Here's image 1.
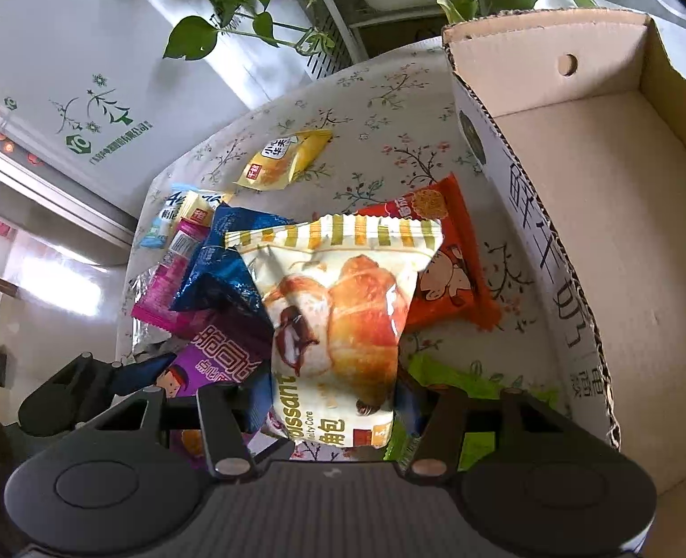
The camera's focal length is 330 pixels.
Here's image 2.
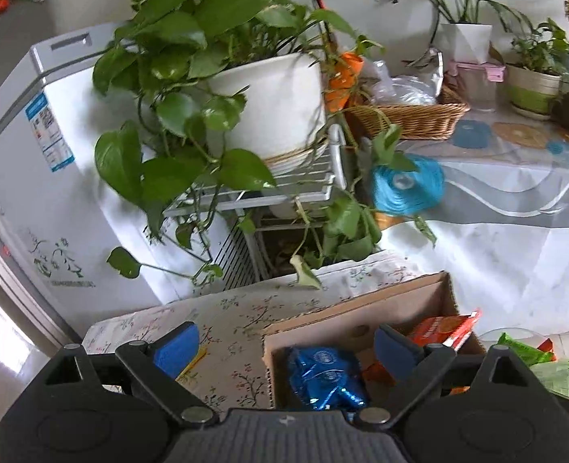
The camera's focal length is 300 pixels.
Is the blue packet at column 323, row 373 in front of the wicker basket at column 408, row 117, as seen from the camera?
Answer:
Yes
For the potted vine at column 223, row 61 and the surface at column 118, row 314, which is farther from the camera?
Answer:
The surface at column 118, row 314 sits farther back.
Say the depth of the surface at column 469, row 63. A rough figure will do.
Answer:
Its depth is about 0.44 m.
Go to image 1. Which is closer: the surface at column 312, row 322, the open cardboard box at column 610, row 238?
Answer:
Looks like the surface at column 312, row 322.
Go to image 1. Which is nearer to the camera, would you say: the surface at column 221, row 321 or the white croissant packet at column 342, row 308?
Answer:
That's the white croissant packet at column 342, row 308.
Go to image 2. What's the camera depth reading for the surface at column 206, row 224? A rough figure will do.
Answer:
The surface at column 206, row 224 sits about 0.37 m away.
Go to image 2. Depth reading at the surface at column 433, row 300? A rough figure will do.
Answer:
The surface at column 433, row 300 sits about 0.28 m away.
